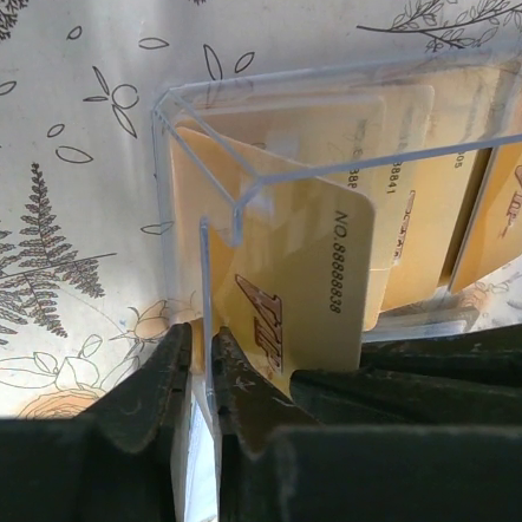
Q1. What is the forward (approach-axis) distance from the jaw tips to the card near (520, 180)? Give it in cm.
A1. around 6.2 cm

Q2. how far left or right do the fingers have to go to be in line with the card near (520, 180)
Give it in cm.
A2. right 11.6 cm

